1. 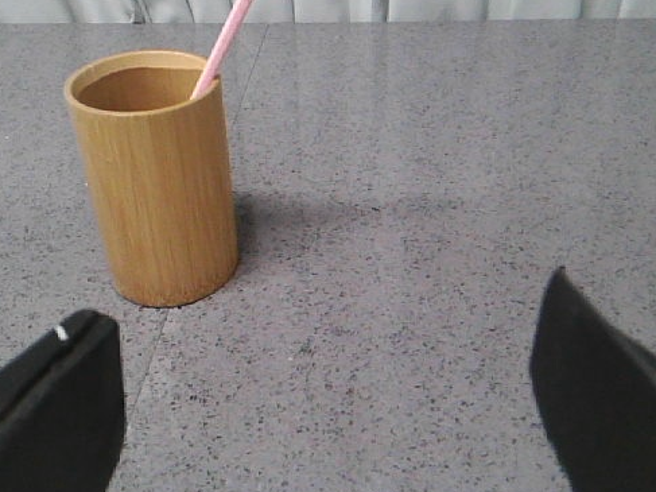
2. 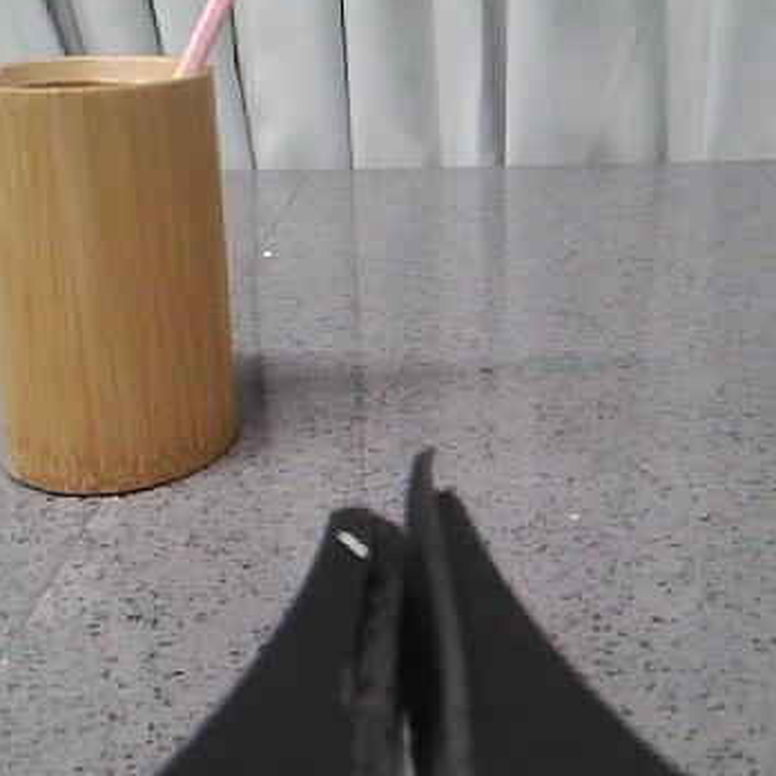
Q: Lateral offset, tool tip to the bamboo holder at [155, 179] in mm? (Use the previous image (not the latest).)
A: 85 millimeters to the left.
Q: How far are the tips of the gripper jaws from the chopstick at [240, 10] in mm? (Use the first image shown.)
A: 249 millimeters.
